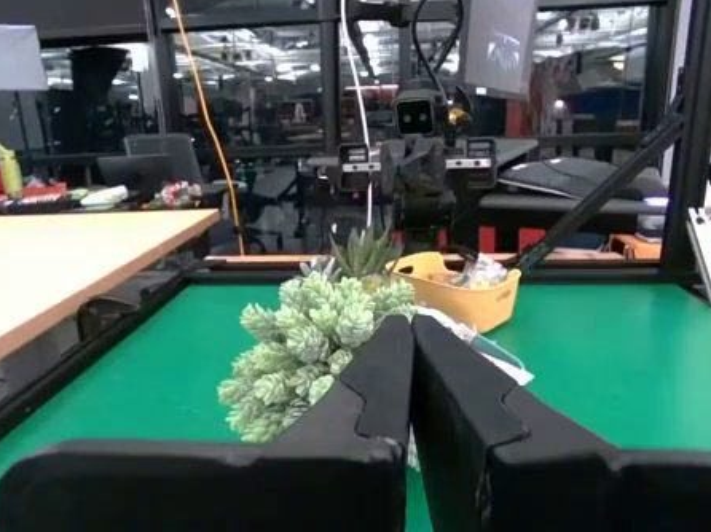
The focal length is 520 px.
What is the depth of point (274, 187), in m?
3.496
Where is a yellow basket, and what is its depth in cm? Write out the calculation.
Pixel: (480, 308)
Endpoints: (409, 281), (513, 304)
Size in pixels = sqrt((513 - 409)**2 + (304 - 281)**2) = 107 px
Real size ~ 12.2 cm
Distance from the camera = focal length * real size / size in pixels = 520 * 12.2 / 107 = 59.3 cm
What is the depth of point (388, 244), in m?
0.586
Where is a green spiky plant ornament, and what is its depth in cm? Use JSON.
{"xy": [338, 300], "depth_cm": 32.8}
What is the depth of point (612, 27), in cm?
334.9
